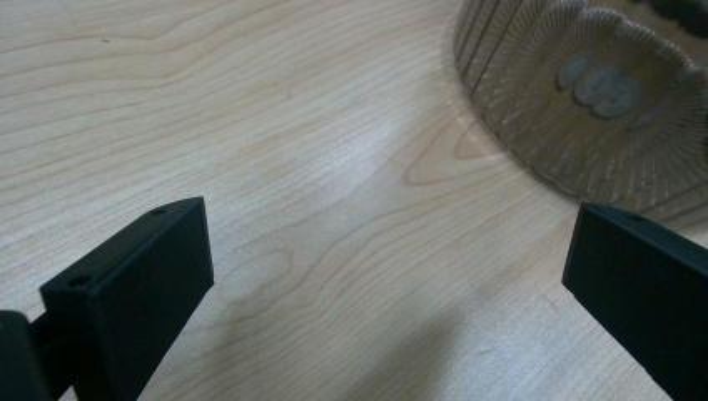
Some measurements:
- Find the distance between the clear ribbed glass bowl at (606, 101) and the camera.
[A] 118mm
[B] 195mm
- A
